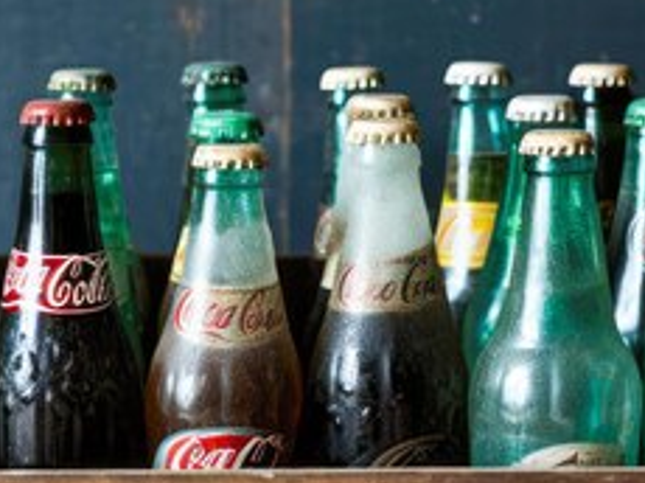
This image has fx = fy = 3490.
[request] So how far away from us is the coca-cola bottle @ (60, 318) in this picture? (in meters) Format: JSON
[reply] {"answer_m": 1.26}
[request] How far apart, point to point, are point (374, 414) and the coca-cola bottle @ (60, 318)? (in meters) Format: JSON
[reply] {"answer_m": 0.12}
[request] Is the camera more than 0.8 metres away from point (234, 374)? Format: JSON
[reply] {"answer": true}
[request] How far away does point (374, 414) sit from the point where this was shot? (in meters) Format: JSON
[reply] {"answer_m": 1.28}
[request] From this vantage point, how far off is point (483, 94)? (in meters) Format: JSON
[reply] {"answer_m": 1.39}
